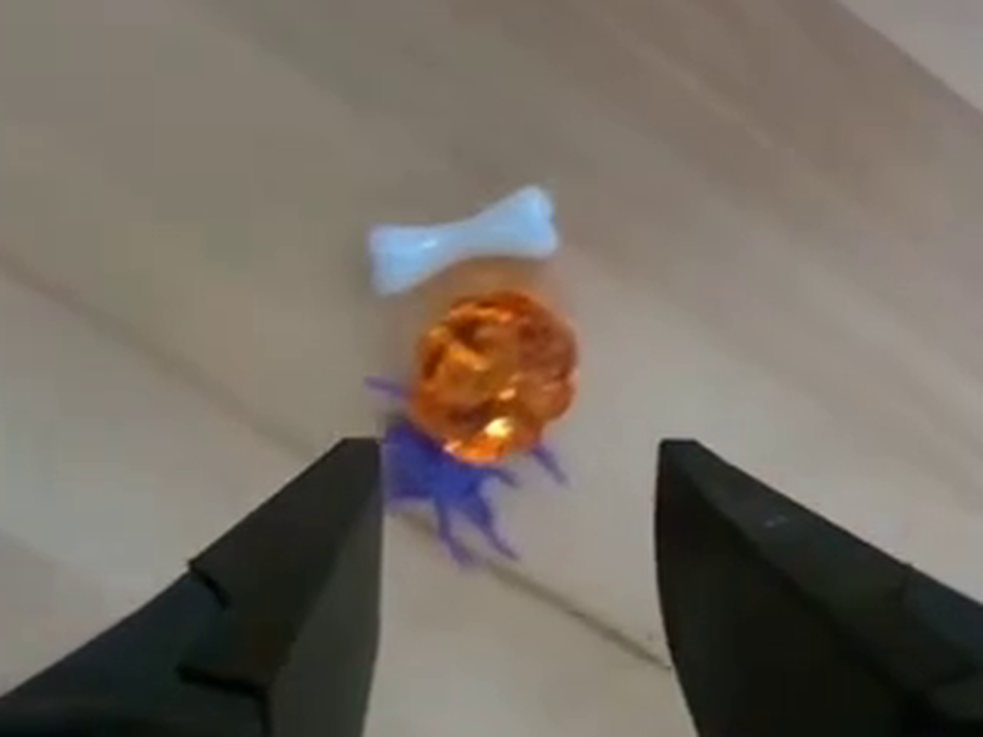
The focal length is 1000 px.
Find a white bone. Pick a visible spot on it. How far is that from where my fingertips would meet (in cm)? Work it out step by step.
Where the fingertips would meet: at (537, 496), depth ≈ 10.9 cm
White bone: at (463, 242), depth ≈ 13.2 cm
Ahead = object depth - fingertip depth = 13.2 - 10.9 = 2.3 cm
Right of the fingertips ≈ -0.7 cm
Down from the fingertips ≈ -2.9 cm
Distance = sqrt(ahead^2 + right^2 + down^2) = sqrt(2.3^2 + (-0.7)^2 + (-2.9)^2) = 3.8 cm
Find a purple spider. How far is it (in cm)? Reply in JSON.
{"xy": [451, 485], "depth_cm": 15.0}
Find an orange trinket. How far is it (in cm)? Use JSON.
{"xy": [491, 371], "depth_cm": 13.2}
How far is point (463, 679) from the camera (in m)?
0.17
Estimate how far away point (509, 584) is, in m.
0.16
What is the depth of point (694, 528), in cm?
9.3
